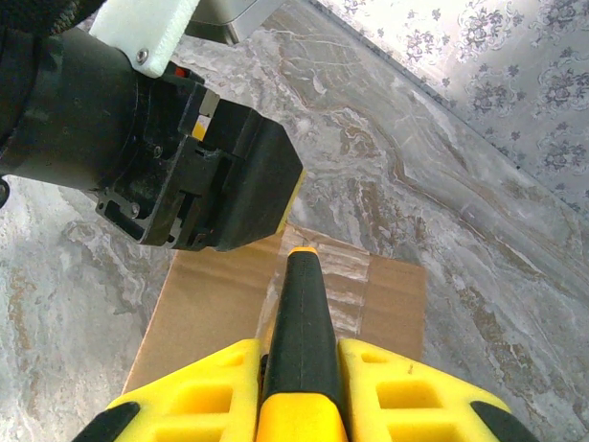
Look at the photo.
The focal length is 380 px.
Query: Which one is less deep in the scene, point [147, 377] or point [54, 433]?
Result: Point [147, 377] is the nearer one.
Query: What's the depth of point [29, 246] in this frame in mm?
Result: It's roughly 335 millimeters from the lens.
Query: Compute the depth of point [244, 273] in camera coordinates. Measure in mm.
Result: Close to 196 millimeters.
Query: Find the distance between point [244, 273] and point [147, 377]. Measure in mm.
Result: Around 65 millimeters, point to point.
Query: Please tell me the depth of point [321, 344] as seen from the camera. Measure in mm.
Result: It's 79 millimeters away.
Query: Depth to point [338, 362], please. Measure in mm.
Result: 78 millimeters or so.
